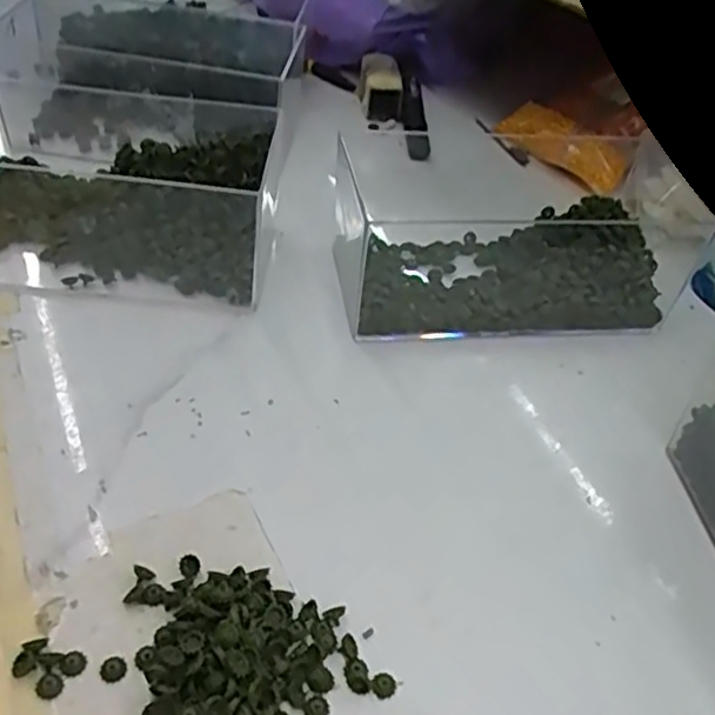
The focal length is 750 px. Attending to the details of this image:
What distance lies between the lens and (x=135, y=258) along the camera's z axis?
39.2cm

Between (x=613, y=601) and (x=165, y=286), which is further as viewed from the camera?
(x=165, y=286)

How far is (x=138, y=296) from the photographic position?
38.8 centimetres

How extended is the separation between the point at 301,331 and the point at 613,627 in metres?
0.20

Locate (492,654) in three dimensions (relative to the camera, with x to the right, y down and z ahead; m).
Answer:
(0.048, 0.106, 0.267)

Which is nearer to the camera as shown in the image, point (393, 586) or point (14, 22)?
point (393, 586)

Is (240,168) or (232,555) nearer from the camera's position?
(232,555)

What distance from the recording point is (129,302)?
15.08 inches

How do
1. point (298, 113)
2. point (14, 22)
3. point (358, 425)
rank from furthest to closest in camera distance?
point (298, 113), point (14, 22), point (358, 425)

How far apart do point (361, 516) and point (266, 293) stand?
0.14 metres

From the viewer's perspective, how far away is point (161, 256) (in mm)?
394

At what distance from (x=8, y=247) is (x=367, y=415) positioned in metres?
0.21

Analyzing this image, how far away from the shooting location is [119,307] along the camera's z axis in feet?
1.25

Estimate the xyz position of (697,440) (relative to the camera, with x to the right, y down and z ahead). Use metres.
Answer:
(0.147, 0.036, 0.322)

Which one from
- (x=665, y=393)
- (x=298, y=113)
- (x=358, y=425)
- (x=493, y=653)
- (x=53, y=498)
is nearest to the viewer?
(x=493, y=653)

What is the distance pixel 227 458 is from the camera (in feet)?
1.04

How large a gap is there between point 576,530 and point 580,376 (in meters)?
0.09

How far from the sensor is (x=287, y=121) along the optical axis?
52.0 centimetres

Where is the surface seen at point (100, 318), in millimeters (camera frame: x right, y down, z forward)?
(-128, -20, 372)

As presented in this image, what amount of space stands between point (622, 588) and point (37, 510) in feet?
0.76

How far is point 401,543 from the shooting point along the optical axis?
0.30m

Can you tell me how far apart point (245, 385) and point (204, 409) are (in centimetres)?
2.2

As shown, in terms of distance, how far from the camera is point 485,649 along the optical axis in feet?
0.88
